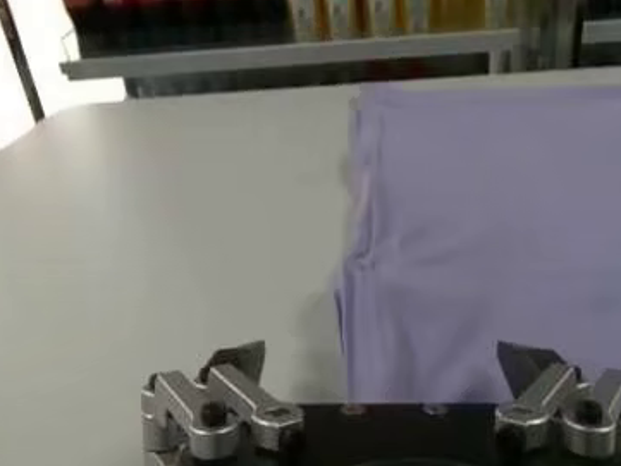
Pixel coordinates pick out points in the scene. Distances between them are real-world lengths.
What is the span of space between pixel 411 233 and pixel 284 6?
863mm

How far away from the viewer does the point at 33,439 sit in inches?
9.60

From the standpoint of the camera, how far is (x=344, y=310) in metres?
0.280

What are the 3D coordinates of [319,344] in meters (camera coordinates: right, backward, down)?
(0.004, -0.270, 0.053)

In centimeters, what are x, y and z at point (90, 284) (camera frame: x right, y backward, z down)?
(-12.6, -33.6, 2.9)

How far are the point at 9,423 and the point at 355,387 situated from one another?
14.8 centimetres

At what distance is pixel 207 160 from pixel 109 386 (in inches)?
9.31

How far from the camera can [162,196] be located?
41.9 cm

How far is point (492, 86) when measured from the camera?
1.767 feet

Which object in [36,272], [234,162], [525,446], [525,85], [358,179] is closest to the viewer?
[525,446]

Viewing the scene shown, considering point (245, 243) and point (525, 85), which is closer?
point (245, 243)

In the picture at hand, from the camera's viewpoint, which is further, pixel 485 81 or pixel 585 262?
pixel 485 81

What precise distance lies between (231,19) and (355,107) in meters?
0.671

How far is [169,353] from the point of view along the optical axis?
27.8 centimetres

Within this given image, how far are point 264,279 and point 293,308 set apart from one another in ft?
0.104

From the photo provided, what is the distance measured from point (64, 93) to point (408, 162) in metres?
1.602

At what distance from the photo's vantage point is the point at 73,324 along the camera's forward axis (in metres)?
0.305

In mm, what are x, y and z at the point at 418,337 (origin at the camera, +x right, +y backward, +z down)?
(51, -262, 48)

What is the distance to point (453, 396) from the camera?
250mm

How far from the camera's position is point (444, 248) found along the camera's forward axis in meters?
0.324

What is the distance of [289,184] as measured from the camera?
1.357 feet

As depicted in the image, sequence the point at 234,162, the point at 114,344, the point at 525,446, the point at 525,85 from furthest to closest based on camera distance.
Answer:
1. the point at 525,85
2. the point at 234,162
3. the point at 114,344
4. the point at 525,446

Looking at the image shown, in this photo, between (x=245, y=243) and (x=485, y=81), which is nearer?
(x=245, y=243)
